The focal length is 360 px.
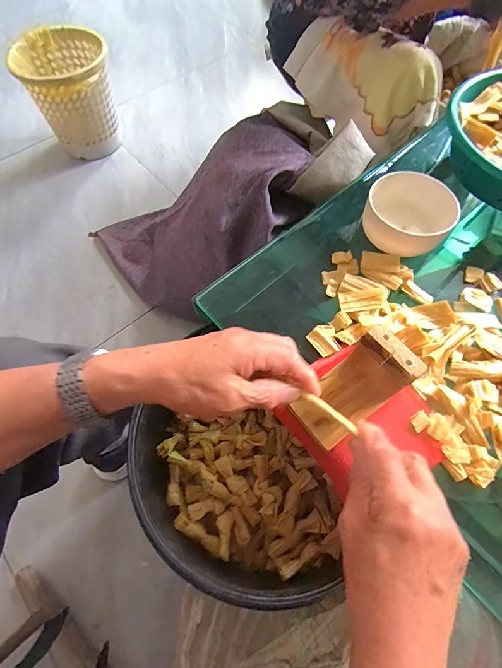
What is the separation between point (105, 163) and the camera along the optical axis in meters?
1.093

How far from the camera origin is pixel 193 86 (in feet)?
4.595

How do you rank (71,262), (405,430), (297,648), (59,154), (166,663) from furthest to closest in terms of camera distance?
(59,154), (71,262), (166,663), (297,648), (405,430)

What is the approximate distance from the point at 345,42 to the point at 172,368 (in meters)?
0.800

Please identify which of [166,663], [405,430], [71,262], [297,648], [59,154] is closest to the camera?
[405,430]

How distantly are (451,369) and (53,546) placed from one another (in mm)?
760

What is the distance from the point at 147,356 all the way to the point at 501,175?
492 mm

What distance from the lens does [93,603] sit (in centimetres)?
66.5

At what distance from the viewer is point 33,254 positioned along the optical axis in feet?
3.235

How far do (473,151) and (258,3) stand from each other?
6.500 feet

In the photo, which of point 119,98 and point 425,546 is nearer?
point 425,546

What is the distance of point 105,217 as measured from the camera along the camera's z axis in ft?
3.585

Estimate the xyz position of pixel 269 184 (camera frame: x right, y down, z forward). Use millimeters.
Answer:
(31, -248, 588)

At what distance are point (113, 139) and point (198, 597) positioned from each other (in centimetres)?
125.2

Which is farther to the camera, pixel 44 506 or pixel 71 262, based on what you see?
pixel 71 262

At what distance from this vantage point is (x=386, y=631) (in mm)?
214

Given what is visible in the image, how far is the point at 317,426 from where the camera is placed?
37.1 centimetres

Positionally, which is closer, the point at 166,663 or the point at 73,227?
the point at 166,663

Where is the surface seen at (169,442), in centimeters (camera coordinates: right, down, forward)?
(-11.5, 15.1, 51.3)

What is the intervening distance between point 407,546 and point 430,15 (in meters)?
0.961

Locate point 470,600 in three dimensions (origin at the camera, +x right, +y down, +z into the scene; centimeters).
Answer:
(32.7, 39.7, 55.9)

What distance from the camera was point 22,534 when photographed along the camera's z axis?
69.3cm

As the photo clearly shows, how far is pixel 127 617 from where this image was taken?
667 mm
